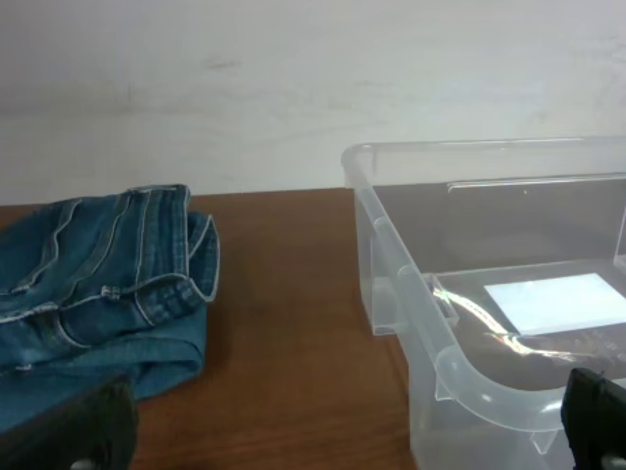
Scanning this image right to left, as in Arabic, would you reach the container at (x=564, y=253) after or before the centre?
Before.
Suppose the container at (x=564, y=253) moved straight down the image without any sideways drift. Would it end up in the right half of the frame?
Yes.
